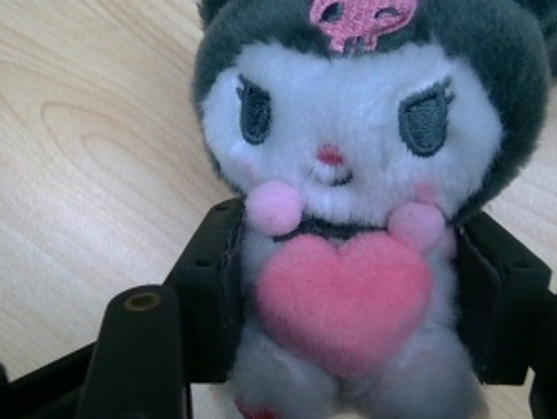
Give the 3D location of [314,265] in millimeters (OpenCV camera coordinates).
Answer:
(6, 9, 65)

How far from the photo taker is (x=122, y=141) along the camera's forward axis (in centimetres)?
17.4

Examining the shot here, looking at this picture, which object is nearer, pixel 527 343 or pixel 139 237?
pixel 527 343

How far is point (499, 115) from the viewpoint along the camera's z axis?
60 millimetres

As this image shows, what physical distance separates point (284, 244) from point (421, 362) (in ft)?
0.095

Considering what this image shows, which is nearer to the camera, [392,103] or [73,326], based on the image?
[392,103]

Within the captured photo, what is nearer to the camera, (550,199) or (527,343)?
(527,343)

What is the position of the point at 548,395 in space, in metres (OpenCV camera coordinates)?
(0.044, 0.030, 0.063)

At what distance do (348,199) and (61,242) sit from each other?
0.479 feet

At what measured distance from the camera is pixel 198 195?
0.171m

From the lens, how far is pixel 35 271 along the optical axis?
17.2 cm

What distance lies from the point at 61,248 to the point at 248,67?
13.9cm

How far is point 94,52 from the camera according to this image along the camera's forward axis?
0.177 m

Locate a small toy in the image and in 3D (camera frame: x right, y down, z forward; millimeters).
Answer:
(354, 178), at (12, -5, 64)

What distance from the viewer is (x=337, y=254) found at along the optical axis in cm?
6.6

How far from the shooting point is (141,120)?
0.174 meters

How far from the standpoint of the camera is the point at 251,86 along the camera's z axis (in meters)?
0.067

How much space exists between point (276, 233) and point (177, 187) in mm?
110
